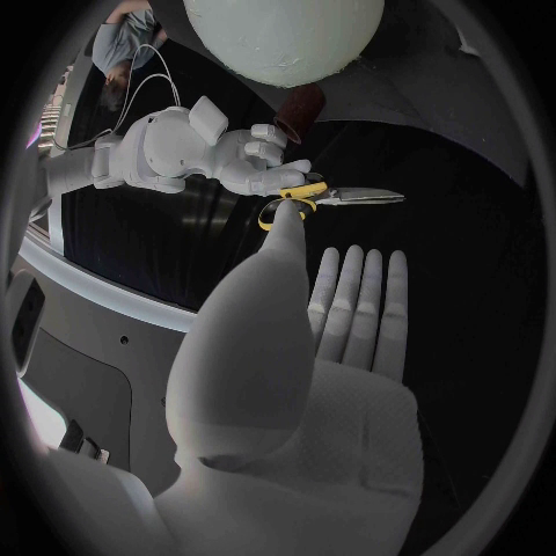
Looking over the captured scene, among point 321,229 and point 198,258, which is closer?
point 321,229

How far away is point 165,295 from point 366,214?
166.1 centimetres

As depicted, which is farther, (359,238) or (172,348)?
(172,348)

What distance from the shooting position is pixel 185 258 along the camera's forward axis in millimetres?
1237

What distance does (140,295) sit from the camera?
1131 millimetres

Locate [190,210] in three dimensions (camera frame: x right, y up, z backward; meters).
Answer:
(-0.699, 0.434, -1.081)

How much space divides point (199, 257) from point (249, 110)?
1014mm

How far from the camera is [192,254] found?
1245 millimetres

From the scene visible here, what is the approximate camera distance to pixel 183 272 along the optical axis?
1.277 m

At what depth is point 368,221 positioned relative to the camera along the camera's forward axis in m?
0.493

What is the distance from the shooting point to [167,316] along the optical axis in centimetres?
125.6

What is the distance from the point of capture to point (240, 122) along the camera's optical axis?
78.8cm

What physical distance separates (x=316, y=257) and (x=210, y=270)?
1067 millimetres

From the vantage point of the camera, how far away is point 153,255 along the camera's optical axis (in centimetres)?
108.2

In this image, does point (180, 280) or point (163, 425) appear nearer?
point (163, 425)

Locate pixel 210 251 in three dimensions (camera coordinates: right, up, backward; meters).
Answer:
(-0.608, 0.190, -1.301)

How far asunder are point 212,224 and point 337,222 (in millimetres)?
1009

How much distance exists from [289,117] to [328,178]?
0.490 meters

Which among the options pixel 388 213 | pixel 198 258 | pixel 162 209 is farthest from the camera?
pixel 198 258

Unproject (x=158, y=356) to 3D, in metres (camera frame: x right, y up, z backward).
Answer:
(-1.040, -0.533, -1.050)

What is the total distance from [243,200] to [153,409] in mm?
1516

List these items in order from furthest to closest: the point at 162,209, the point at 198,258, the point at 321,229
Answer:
1. the point at 198,258
2. the point at 162,209
3. the point at 321,229

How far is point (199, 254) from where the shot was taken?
4.180 ft
